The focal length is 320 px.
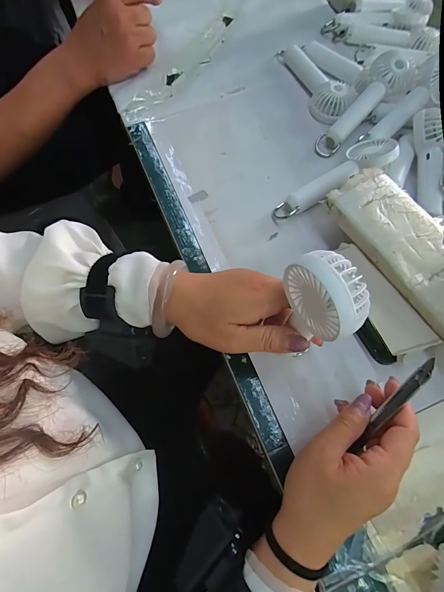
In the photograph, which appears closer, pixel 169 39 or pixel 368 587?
pixel 368 587

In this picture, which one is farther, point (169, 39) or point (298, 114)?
point (169, 39)

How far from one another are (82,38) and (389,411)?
55.1cm

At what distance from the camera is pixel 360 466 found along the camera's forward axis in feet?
0.734

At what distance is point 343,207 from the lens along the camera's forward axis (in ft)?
1.072

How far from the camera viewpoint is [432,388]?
0.313m

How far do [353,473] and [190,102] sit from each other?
18.86 inches

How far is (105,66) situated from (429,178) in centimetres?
43.9

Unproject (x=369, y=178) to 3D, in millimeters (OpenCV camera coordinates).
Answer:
(155, -123, 339)

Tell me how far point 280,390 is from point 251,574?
140mm

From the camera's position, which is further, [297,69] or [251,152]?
[297,69]

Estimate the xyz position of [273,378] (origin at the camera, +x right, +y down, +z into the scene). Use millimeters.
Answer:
(51, 81, 316)

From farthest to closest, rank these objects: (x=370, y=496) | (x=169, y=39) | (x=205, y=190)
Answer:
(x=169, y=39) → (x=205, y=190) → (x=370, y=496)

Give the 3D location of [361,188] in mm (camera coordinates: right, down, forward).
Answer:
(144, -111, 333)

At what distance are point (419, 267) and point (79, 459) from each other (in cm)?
32.7

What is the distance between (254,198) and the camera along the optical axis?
1.291 feet

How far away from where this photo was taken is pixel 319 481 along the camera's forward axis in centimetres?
22.3

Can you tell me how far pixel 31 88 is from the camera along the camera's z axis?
1.398 ft

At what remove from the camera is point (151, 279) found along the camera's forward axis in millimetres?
264

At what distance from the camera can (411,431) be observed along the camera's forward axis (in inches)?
9.07

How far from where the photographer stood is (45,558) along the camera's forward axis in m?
0.169

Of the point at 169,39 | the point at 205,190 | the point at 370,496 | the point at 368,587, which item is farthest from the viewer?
the point at 169,39
